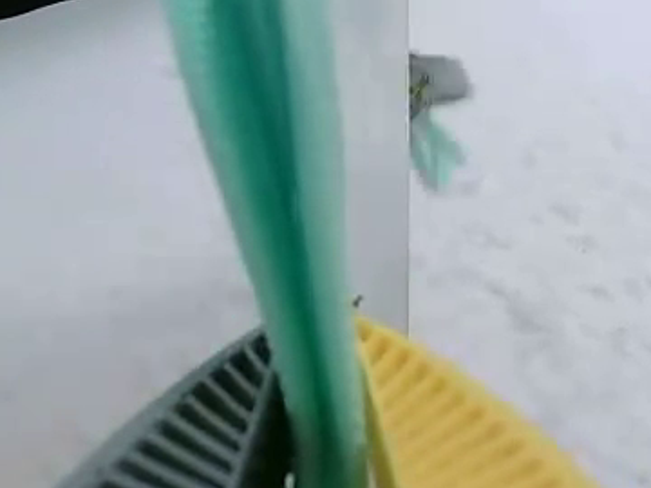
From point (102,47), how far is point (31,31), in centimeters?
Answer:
Approximately 5 centimeters.
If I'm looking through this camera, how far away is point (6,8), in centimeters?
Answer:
It's 64 centimeters away.
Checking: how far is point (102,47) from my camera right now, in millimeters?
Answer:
It's 450 millimeters away.
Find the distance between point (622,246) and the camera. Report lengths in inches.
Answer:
I'd estimate 13 inches.
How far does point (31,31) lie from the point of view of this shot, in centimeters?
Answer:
46 centimeters, roughly.
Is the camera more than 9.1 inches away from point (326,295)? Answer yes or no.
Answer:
no
